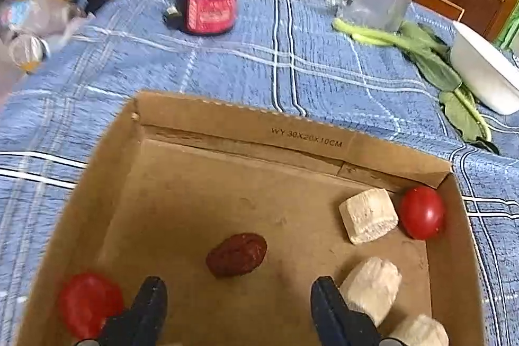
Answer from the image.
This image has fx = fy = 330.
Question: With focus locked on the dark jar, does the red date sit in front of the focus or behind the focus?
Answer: In front of the focus

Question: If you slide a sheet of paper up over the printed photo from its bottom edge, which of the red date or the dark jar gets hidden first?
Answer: The red date

